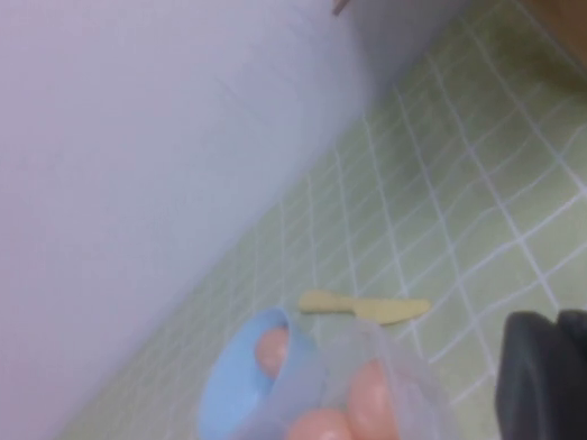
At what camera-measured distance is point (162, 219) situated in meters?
0.833

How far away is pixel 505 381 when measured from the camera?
4.60 inches

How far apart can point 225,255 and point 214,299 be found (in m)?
0.076

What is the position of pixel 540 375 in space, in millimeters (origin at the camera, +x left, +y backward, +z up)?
(-33, -91, -21)

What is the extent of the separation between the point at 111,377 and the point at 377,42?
0.585 meters

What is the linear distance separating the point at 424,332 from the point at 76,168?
489mm

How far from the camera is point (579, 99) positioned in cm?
46.8

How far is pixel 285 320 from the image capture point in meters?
0.560

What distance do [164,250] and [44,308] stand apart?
0.178 metres

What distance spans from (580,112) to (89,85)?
1.636ft

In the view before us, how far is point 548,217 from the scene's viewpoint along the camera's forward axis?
1.388 feet

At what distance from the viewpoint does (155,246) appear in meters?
0.853

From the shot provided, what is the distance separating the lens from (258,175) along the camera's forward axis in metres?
0.814

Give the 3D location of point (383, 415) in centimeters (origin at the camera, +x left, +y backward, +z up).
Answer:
(-5.2, -39.3, -11.4)

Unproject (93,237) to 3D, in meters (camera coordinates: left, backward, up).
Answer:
(0.246, -0.835, -0.022)

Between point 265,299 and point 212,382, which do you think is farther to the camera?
point 265,299

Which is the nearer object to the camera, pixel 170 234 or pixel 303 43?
pixel 303 43

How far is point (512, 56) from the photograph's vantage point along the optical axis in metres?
0.580

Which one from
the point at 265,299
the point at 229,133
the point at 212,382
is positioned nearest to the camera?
the point at 212,382

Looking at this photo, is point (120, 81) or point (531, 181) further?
point (120, 81)

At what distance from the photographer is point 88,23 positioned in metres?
0.698

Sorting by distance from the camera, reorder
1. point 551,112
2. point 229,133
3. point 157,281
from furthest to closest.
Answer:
point 157,281, point 229,133, point 551,112

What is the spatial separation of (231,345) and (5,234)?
0.383 meters
